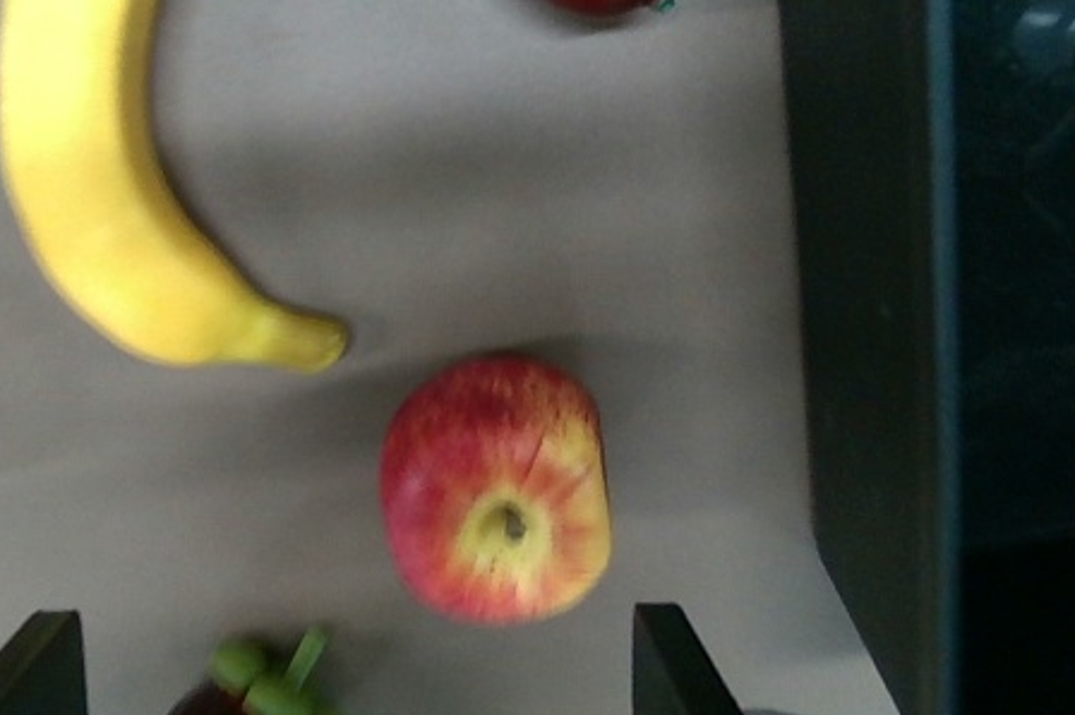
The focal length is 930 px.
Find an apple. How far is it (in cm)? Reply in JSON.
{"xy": [495, 488], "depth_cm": 24.2}
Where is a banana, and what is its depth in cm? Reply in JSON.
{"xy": [104, 51], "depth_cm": 23.3}
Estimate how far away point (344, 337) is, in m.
0.289
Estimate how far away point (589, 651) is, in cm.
33.1
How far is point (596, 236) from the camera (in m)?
0.283
